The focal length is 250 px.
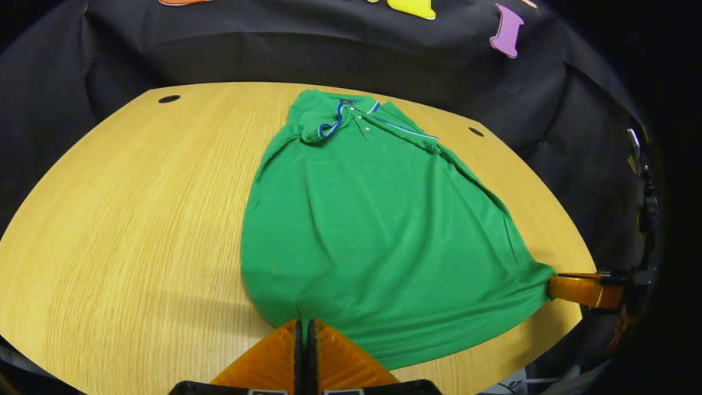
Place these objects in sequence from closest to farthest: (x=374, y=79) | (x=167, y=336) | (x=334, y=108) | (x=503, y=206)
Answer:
(x=167, y=336)
(x=503, y=206)
(x=334, y=108)
(x=374, y=79)

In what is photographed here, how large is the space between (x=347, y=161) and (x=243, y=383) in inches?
10.89

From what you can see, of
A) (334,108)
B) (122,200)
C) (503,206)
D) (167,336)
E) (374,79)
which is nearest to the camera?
(167,336)

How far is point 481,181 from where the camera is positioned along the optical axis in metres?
0.363

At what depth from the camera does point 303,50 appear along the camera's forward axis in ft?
1.727

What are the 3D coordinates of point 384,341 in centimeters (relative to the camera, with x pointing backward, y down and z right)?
(-14.6, 11.4, 2.9)

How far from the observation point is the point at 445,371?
5.23 inches

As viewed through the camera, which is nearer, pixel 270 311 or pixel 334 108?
pixel 270 311

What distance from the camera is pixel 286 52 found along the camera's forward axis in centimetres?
52.2

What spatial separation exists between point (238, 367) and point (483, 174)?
0.443m

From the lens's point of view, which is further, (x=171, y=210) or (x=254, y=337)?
(x=171, y=210)

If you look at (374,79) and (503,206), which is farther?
(374,79)

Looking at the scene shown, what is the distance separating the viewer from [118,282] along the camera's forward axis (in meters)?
0.115

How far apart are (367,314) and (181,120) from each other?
0.423m

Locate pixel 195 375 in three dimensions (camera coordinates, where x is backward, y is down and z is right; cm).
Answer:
(-9.0, 12.5, -9.2)

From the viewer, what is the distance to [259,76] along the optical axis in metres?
0.559

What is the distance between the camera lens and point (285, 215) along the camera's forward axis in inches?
8.44

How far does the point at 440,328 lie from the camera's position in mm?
162

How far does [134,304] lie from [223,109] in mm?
387

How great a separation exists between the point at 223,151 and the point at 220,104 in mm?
207

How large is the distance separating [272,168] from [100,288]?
0.736ft

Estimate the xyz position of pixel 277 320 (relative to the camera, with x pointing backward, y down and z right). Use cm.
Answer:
(-13.9, 9.3, -4.7)

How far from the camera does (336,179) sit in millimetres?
270
